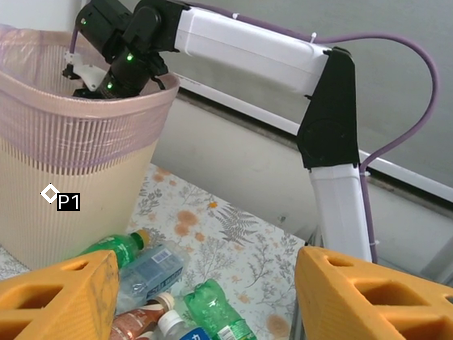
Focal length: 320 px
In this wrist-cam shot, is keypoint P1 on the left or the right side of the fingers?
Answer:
Left
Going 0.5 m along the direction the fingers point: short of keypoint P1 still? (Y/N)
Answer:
N
